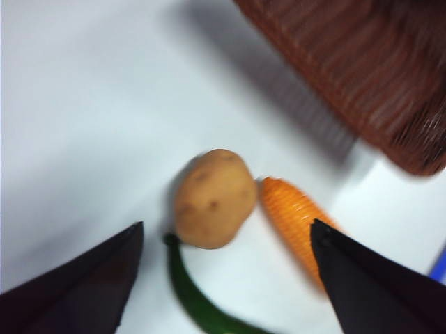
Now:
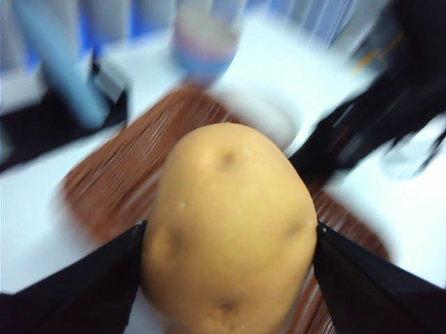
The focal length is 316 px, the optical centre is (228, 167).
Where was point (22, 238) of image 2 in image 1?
[72, 25]
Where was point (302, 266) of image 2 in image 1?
moved
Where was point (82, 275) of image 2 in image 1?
on the gripper
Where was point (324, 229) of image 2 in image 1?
on the gripper
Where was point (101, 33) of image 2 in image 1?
out of view
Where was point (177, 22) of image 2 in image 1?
out of view
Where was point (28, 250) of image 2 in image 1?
[81, 40]
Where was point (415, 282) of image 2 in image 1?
on the gripper
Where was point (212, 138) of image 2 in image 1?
moved
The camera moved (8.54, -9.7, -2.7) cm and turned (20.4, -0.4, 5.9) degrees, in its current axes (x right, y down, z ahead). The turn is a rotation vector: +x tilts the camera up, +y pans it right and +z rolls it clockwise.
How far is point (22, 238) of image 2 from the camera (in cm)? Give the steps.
Match in image 1: (72, 25)
Lens distortion: small
With the camera's turn undone = (72, 25) rotated by (-20.4, 0.4, -5.9) degrees = (80, 161)
Shift in y = 161 - 238 = -77 px
Pixels from centre = 161 - 167 = -6 px
Depth = (focal length × move down - pixels from centre × move ahead) / shift = (316 × (-9.7) - (-6) × (-2.7)) / (-77) = (-3065.2 - 16.2) / (-77) = -3081.4 / (-77) = 40.0 cm
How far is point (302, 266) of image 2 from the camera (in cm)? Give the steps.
Match in image 1: it moved, so can't triangulate
Depth ≈ 10.5 cm
